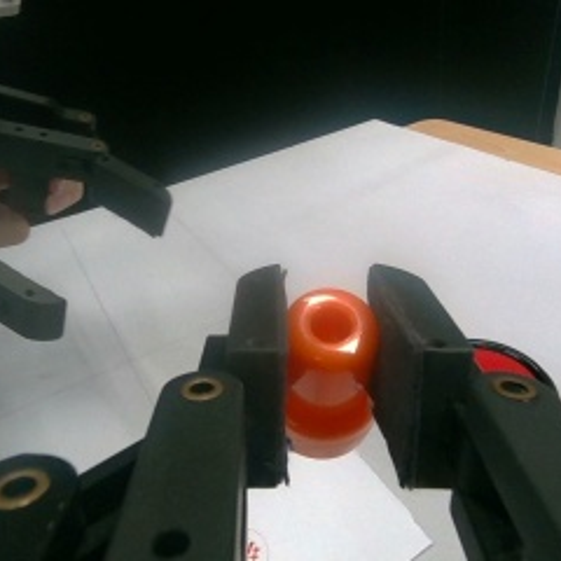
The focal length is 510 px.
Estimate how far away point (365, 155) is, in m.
0.54
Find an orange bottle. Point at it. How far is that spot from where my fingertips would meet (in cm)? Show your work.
Where the fingertips would meet: at (321, 319), depth ≈ 11.2 cm
Orange bottle: at (328, 319), depth ≈ 9.4 cm
Forward = object depth - fingertip depth = 9.4 - 11.2 = -1.8 cm
Right of the fingertips ≈ 0.0 cm
Down from the fingertips ≈ -0.1 cm
Distance = sqrt(forward^2 + right^2 + down^2) = sqrt((-1.8)^2 + 0.0^2 + (-0.1)^2) = 1.8 cm
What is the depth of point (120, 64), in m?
0.68
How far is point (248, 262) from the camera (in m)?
0.39
